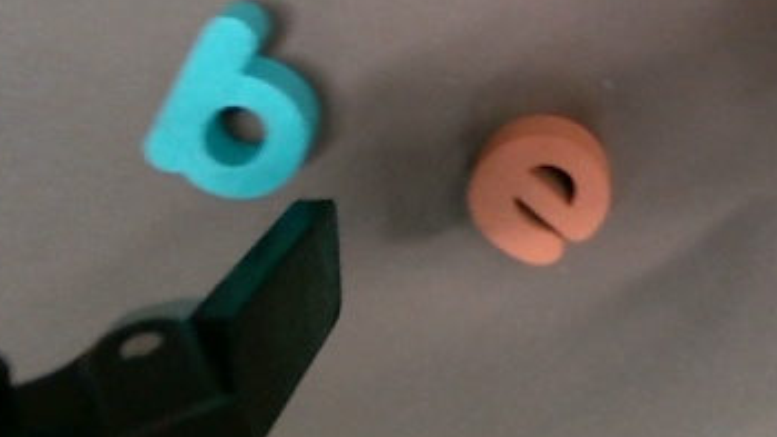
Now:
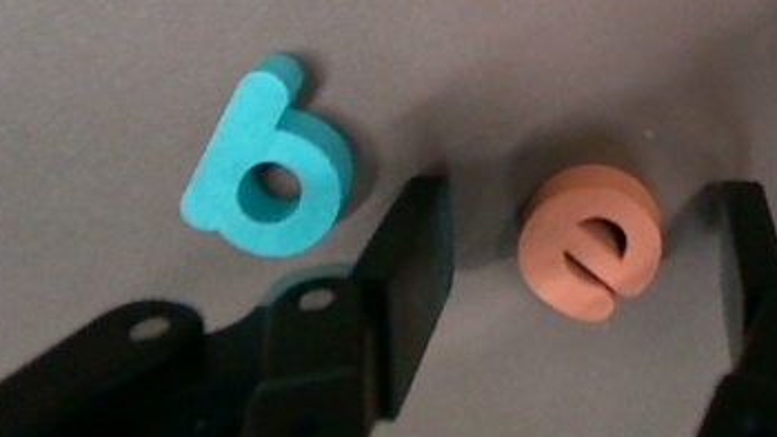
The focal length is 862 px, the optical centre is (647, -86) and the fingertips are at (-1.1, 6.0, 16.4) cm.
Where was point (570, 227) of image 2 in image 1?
[520, 174]
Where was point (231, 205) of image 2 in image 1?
[196, 148]
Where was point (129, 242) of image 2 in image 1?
[92, 185]
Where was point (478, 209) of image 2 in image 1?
[434, 158]
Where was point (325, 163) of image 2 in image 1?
[291, 108]
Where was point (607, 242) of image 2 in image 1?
[557, 189]
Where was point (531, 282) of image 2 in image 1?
[483, 227]
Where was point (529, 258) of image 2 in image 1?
[480, 204]
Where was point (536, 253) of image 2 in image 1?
[487, 199]
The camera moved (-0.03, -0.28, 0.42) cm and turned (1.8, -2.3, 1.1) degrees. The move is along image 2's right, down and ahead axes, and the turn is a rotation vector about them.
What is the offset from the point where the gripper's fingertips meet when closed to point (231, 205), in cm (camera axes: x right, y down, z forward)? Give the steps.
In image 1: (196, 148)
Lens distortion: small
With the camera's turn undone = (196, 148) rotated by (-1.8, 2.3, -1.1) degrees = (240, 181)
Shift in y = 181 − 205 = -24 px
Pixels from centre = 181 − (-86) = 267 px
Depth = (focal length × move down − pixels from centre × move ahead) ÷ shift = (862 × (-0.28) − 267 × 0.42) ÷ (-24) = (-241.36 − 112.14) ÷ (-24) = -353.5 ÷ (-24) = 14.7 cm
Right of the camera = (x − centre x) × depth ÷ focal length = (231 − 647) × 14.7 ÷ 862 = -7.1 cm
Down from the camera = (y − centre y) × depth ÷ focal length = (205 − (-86)) × 14.7 ÷ 862 = 5.0 cm
Offset = (right, down, depth) − fingertips = (-7.1, 5.0, 14.7) − (-1.1, 6.0, 16.4) = (-6.0, -1.0, -1.7) cm
Would the fingertips close on that exact spot? no
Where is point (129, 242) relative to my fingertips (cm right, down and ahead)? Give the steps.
In image 1: (92, 185)
Lens distortion: small
With the camera's turn undone = (92, 185) rotated by (-1.8, 2.3, -1.1) degrees = (140, 218)
Shift in y = 218 − 242 = -24 px
Pixels from centre = 218 − (-86) = 304 px
Depth = (focal length × move down − pixels from centre × move ahead) ÷ shift = (862 × (-0.28) − 304 × 0.42) ÷ (-24) = (-241.36 − 127.68) ÷ (-24) = -369.04 ÷ (-24) = 15.4 cm
Right of the camera ≈ -9.4 cm
Down from the camera ≈ 5.9 cm
Offset = (right, down, depth) − fingertips = (-9.4, 5.9, 15.4) − (-1.1, 6.0, 16.4) = (-8.3, -0.1, -1.0) cm
Would the fingertips close on that exact spot? no
